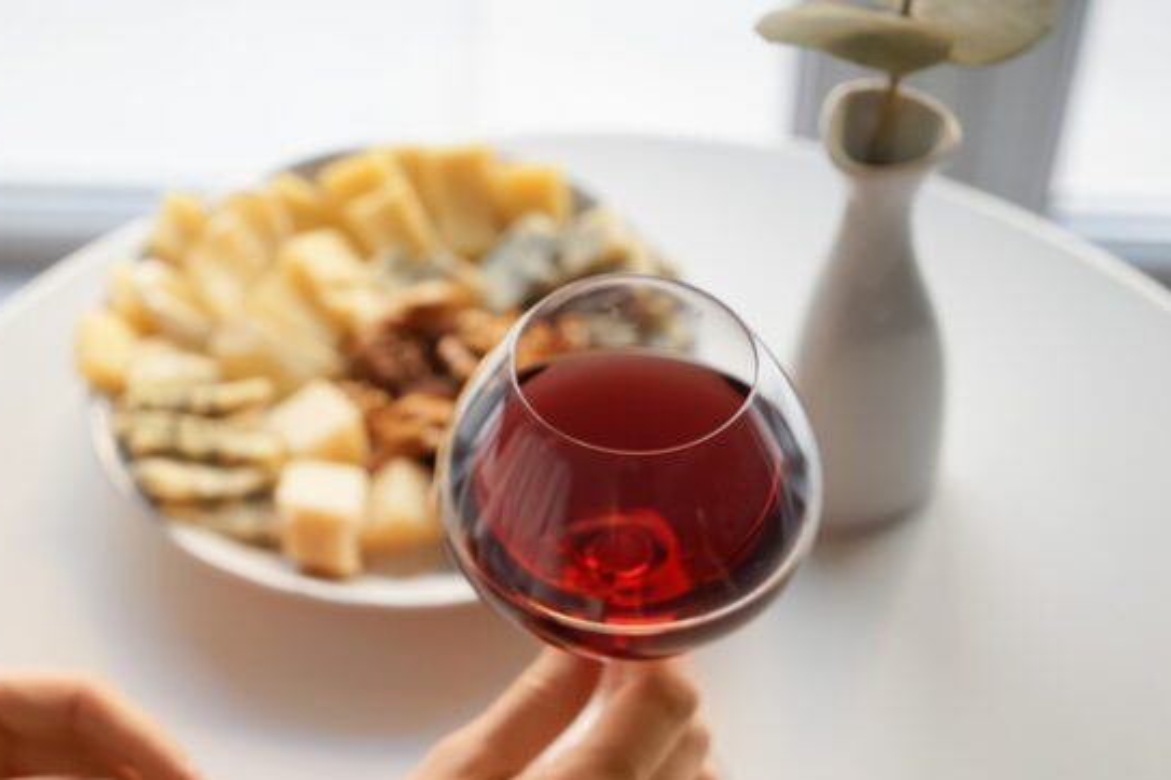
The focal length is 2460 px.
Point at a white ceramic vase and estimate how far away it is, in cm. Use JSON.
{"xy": [876, 317], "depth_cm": 88.2}
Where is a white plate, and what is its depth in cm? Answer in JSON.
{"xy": [270, 565], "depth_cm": 91.0}
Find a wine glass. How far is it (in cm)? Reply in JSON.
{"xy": [635, 481], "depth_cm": 70.6}
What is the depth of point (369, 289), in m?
1.03
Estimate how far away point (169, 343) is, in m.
1.01
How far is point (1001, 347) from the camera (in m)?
1.00
